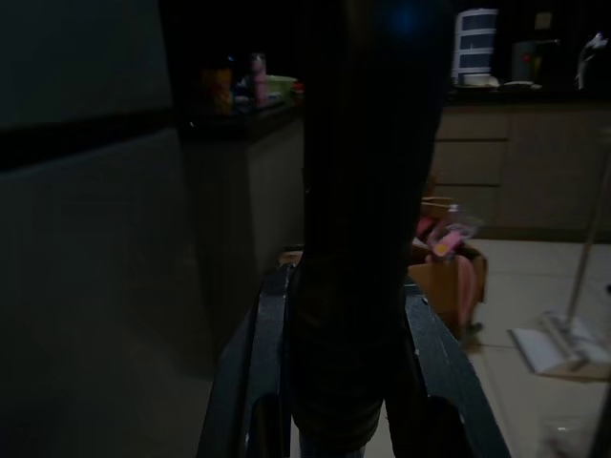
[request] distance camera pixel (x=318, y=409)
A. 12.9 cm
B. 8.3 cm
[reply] B
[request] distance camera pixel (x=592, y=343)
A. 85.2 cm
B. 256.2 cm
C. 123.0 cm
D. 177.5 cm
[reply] C
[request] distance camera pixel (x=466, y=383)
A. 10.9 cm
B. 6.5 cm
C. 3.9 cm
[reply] B
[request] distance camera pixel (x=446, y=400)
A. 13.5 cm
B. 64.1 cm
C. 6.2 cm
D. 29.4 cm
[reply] C
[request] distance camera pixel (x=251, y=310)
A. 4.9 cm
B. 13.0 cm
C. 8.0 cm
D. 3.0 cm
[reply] C
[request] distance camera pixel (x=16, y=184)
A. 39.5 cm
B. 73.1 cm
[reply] A
